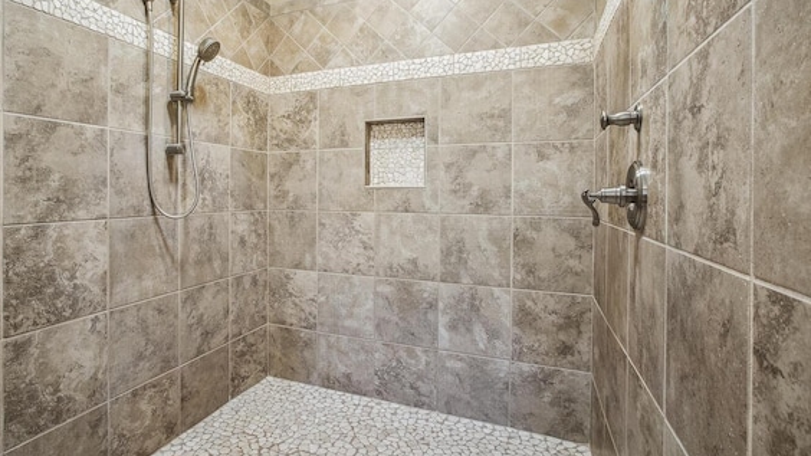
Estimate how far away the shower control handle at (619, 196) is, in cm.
96.4
